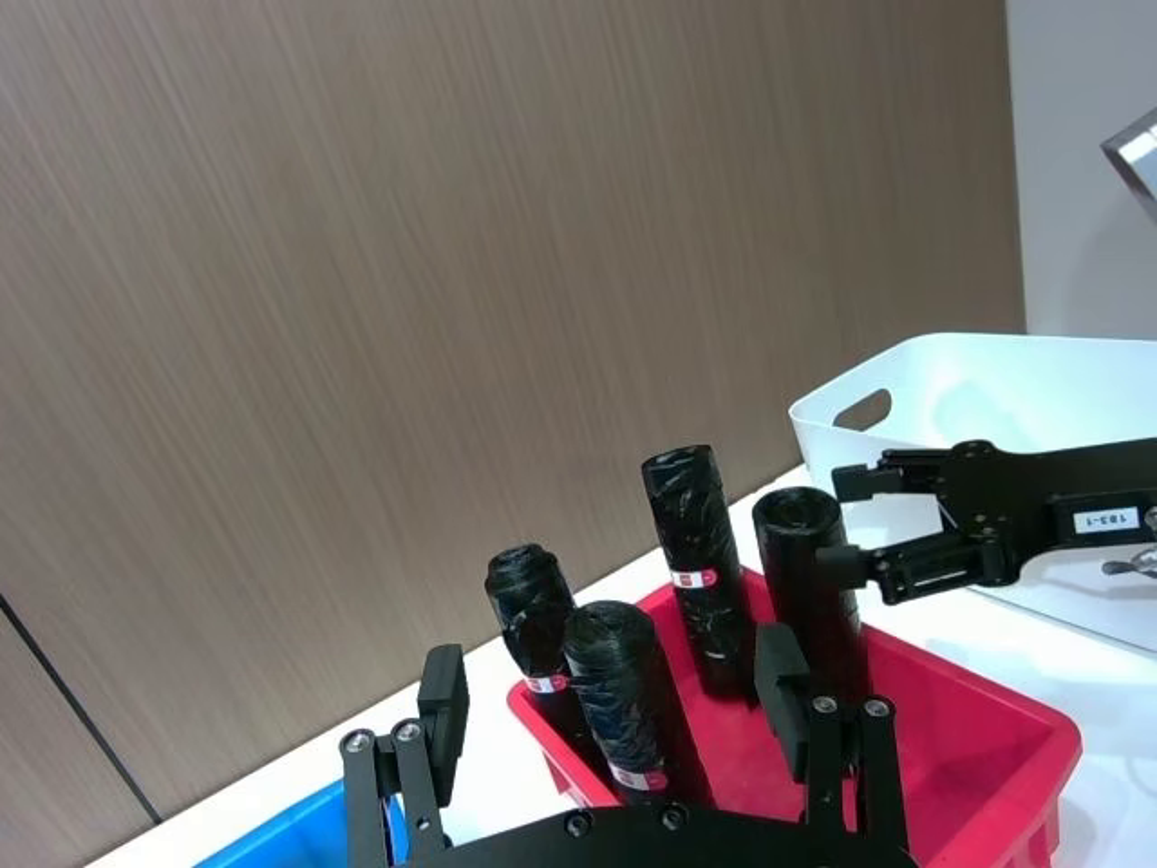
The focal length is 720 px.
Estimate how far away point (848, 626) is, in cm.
35.6
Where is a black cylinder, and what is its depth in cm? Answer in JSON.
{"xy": [624, 686], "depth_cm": 29.3}
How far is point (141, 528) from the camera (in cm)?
47.9
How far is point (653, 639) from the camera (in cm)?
30.2
